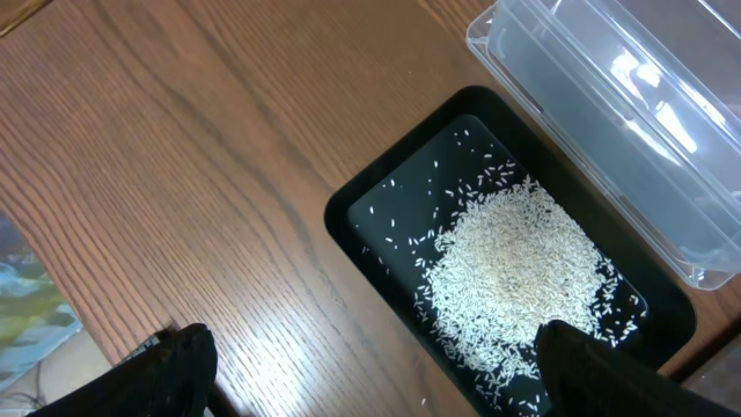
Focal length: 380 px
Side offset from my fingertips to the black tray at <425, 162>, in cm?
Right: 4.9 cm
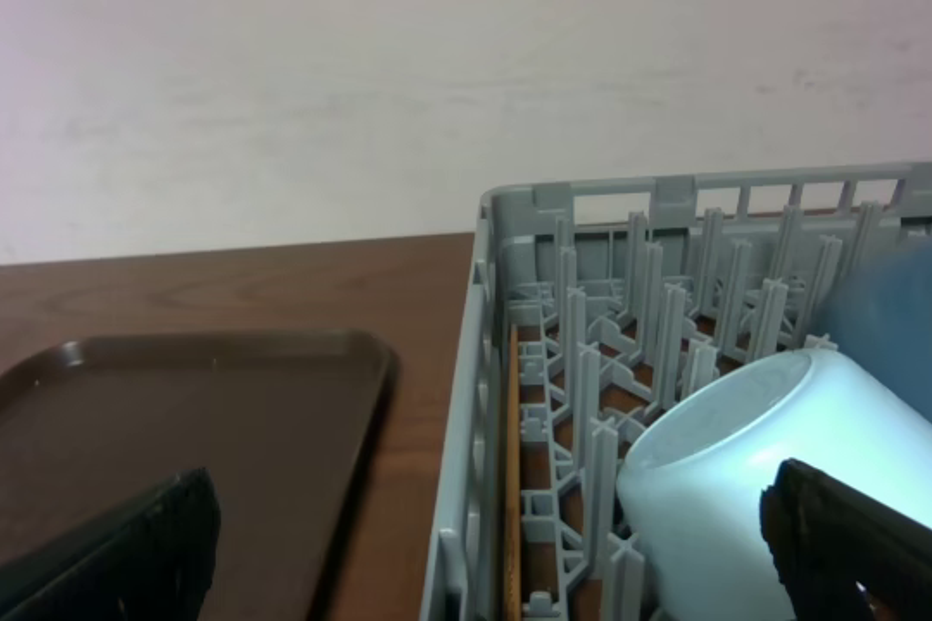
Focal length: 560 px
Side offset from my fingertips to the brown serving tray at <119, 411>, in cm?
Left: 25.6 cm
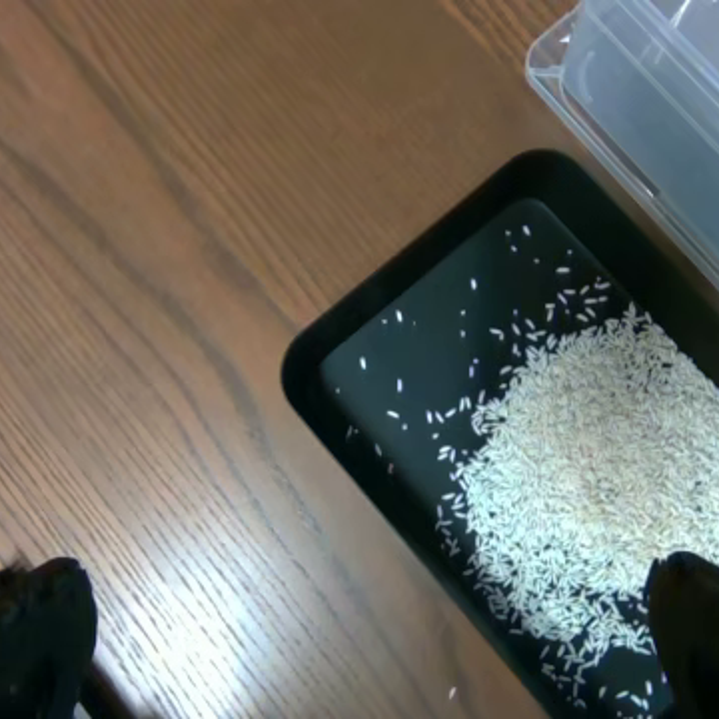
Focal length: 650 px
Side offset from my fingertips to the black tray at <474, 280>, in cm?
Right: 5.9 cm
